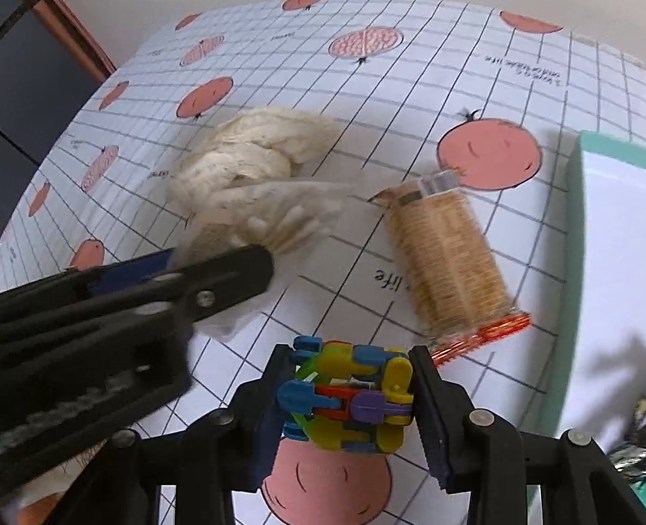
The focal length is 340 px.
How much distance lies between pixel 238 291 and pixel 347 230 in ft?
0.325

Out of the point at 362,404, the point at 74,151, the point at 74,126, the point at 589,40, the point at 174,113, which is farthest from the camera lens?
the point at 74,126

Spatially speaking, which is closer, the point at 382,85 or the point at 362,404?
the point at 362,404

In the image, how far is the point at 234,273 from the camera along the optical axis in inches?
4.56

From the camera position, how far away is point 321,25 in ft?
1.046

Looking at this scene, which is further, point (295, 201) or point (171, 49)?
point (171, 49)

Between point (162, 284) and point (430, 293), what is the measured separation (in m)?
0.115

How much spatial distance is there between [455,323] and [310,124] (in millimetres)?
139

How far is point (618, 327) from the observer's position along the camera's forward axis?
124mm

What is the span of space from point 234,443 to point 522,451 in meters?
0.070

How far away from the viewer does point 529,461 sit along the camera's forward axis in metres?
0.060

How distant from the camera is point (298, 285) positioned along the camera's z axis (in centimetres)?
19.6

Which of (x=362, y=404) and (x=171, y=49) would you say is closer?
(x=362, y=404)

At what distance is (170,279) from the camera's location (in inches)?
3.45

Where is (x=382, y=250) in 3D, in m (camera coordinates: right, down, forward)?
(0.033, -0.007, 0.188)

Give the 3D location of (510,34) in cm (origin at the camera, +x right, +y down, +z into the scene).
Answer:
(17.5, -22.2, 23.2)

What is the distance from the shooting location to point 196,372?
7.62 inches

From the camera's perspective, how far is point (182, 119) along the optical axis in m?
0.317

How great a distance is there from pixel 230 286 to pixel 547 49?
1.074 ft

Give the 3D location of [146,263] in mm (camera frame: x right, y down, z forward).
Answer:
(-78, 0, 135)

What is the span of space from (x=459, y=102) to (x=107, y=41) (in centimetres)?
146.3

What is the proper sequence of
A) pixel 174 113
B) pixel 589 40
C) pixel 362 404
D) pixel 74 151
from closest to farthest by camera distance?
pixel 362 404 < pixel 589 40 < pixel 174 113 < pixel 74 151

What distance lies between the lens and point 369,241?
0.193 m
